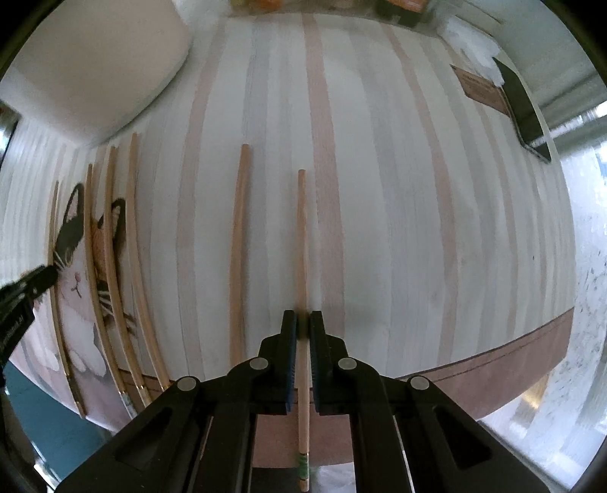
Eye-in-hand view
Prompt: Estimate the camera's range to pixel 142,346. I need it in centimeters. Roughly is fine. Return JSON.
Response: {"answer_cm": 14}

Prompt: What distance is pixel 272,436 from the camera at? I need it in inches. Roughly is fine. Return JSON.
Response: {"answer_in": 6}

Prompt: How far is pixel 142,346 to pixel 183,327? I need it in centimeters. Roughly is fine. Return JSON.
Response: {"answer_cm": 4}

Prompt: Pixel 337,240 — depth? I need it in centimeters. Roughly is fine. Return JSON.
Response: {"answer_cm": 14}

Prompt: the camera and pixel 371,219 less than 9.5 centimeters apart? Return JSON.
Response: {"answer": false}

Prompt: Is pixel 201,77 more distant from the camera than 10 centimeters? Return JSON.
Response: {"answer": true}

